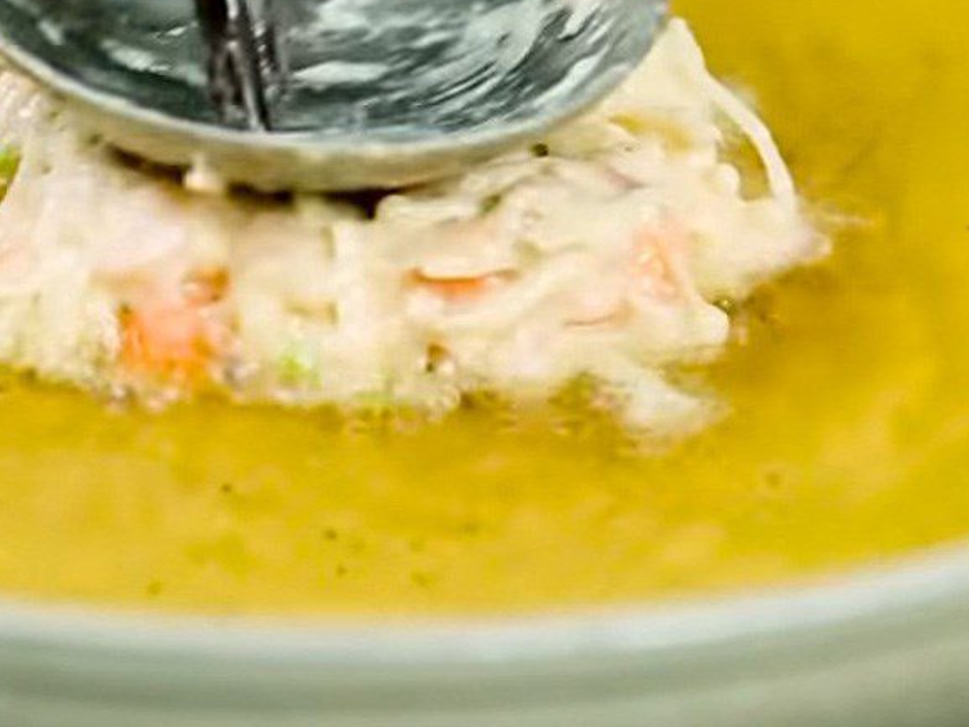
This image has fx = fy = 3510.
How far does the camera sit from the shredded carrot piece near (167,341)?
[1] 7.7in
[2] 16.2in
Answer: [2] 16.2in
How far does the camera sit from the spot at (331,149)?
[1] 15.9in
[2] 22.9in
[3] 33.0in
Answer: [1] 15.9in
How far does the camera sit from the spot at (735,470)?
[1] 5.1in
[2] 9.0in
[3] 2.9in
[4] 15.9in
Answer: [4] 15.9in
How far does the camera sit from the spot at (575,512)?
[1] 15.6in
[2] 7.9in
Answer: [1] 15.6in
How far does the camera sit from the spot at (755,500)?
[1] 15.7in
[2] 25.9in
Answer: [1] 15.7in
